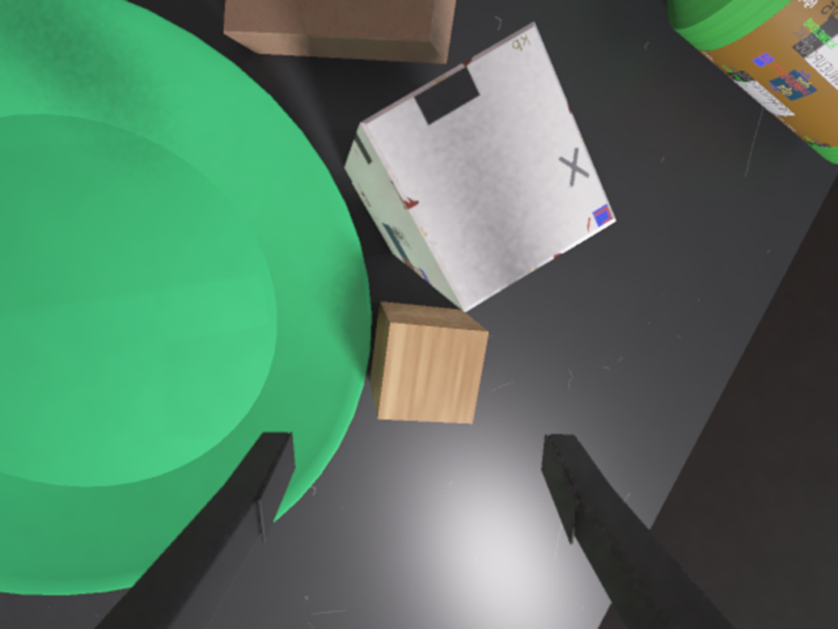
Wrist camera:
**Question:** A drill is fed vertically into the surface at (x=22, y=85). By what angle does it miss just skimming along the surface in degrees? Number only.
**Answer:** 67

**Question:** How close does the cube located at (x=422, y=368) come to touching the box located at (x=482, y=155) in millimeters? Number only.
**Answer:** 22

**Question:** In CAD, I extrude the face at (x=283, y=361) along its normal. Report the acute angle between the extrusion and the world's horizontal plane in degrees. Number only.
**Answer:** 67

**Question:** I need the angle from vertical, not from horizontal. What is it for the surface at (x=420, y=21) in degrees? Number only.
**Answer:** 61

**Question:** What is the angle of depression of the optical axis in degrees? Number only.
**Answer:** 73

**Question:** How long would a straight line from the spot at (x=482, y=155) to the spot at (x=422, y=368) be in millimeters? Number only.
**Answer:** 104

